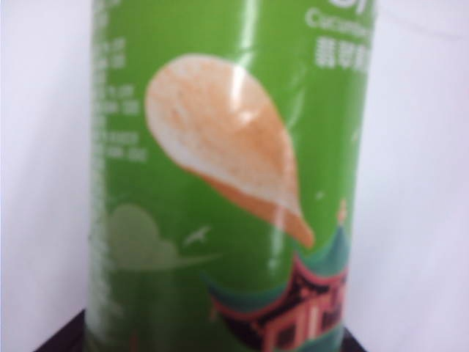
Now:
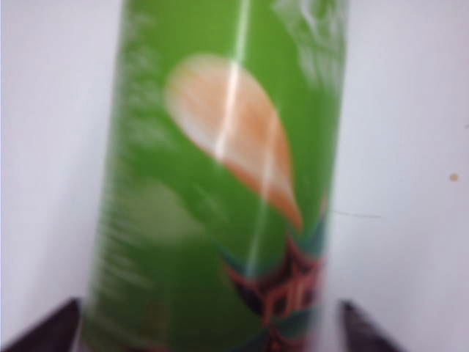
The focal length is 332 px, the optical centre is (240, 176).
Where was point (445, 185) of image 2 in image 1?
out of view
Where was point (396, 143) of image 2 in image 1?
out of view
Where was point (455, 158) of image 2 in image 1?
out of view
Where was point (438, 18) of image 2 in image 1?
out of view
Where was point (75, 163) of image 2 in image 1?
out of view
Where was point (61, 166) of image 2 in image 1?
out of view
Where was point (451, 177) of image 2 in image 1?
out of view
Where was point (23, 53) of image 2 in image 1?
out of view
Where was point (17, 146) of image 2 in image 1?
out of view
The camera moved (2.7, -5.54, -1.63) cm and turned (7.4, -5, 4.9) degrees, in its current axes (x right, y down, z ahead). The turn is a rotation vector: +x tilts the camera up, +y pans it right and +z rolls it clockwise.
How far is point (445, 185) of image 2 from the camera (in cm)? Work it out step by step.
Same point in image 1: out of view, so can't triangulate
Depth by eye ~ 13.2 cm
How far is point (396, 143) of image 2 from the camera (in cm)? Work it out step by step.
Same point in image 1: out of view, so can't triangulate
Depth by eye ~ 13.4 cm
